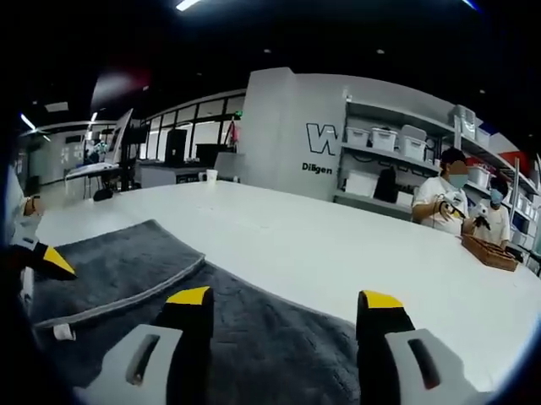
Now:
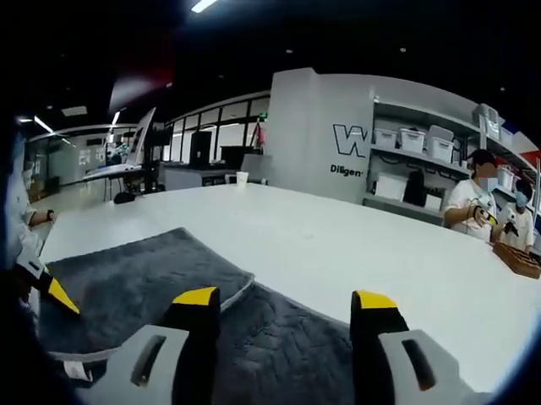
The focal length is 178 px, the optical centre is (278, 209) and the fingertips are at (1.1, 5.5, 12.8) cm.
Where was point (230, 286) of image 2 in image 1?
[187, 263]
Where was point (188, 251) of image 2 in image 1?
[157, 238]
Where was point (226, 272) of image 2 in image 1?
[186, 253]
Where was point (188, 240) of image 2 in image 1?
[157, 230]
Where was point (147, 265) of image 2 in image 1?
[122, 249]
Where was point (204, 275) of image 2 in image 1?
[168, 255]
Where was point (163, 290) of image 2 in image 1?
[135, 267]
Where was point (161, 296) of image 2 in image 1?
[134, 272]
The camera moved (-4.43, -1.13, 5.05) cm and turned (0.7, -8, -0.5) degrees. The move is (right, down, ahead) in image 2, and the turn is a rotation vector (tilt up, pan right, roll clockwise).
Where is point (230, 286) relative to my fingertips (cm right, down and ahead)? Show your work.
Same point in image 1: (187, 263)
Lens distortion: noticeable, but triangulation still works here
Without the rotation = (187, 263) rotated by (-0.7, 8, 0.5) degrees = (216, 262)
Disparity in y = 262 − 286 = -24 px
Pixels from centre = 262 − 209 = 53 px
Depth = (focal length × move down − pixels from centre × move ahead) / disparity = (178 × (-1.13) − 53 × 5.05) / (-24) = (-201.14 − 267.65) / (-24) = -468.79 / (-24) = 19.5 cm
Right of the camera ≈ -5.8 cm
Down from the camera ≈ 9.3 cm
Offset = (right, down, depth) − fingertips = (-5.8, 9.3, 19.5) − (1.1, 5.5, 12.8) = (-6.9, 3.8, 6.7) cm
Between the fingers? no
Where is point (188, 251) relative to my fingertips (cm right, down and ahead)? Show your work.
Same point in image 1: (157, 238)
Lens distortion: too large to triangulate
Estimated depth ≈ 26.7 cm
Right of the camera ≈ -15.0 cm
Down from the camera ≈ 7.0 cm
Offset = (right, down, depth) − fingertips = (-15.0, 7.0, 26.7) − (1.1, 5.5, 12.8) = (-16.1, 1.5, 13.9) cm
Between the fingers? no
